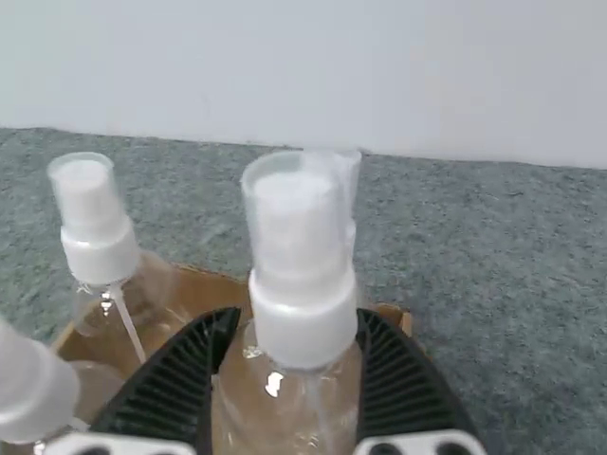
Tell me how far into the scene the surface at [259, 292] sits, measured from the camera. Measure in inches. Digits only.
3.8
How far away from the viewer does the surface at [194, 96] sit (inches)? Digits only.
15.9
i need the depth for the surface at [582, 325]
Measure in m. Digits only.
0.279
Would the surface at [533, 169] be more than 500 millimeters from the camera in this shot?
No
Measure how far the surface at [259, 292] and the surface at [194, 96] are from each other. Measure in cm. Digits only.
35.1
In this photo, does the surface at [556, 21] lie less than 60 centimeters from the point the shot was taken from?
Yes
